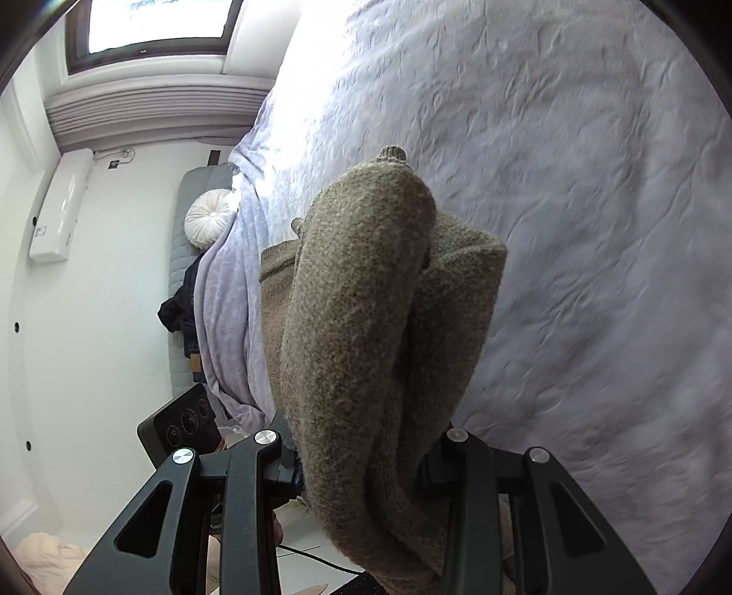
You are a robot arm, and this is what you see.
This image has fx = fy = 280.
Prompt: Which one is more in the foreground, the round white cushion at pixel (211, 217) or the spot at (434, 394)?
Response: the spot at (434, 394)

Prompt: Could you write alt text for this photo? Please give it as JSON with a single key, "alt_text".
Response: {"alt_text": "A wide-angle view from a black gripper holding a bunched brown knitted fabric item over a bed with a pale, wrinkled cover, with a window and white wall in the background."}

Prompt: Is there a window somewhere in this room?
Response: Yes, at the top left.

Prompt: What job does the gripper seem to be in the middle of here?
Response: Handling or folding clothing on a bed

